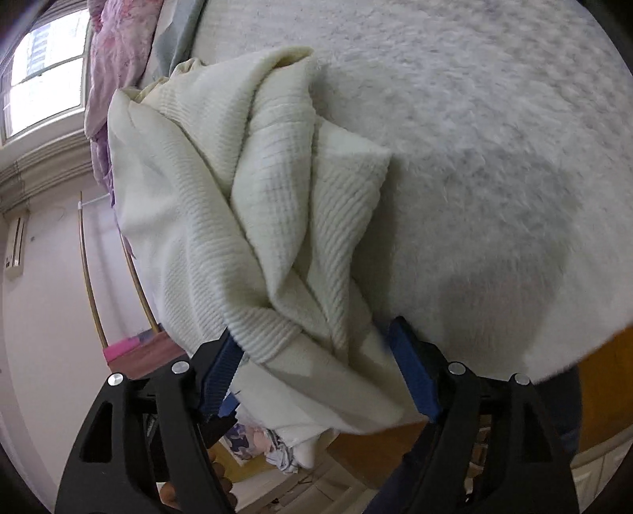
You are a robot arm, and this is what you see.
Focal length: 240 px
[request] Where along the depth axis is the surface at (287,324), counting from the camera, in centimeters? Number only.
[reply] 9.0
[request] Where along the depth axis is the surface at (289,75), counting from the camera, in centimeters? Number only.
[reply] 7.5
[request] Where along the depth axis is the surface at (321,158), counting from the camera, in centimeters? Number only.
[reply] 7.7
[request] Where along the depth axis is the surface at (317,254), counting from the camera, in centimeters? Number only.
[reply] 8.8
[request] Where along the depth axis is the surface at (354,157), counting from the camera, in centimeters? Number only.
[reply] 7.4
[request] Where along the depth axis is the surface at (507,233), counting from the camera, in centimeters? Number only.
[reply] 5.9
